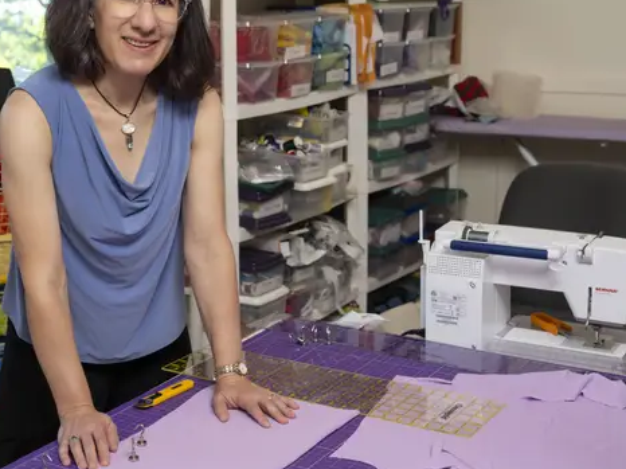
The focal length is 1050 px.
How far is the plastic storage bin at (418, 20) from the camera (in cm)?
368.9
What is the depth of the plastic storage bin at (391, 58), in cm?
351.0
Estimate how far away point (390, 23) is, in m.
3.52
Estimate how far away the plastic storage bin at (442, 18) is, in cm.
385.8
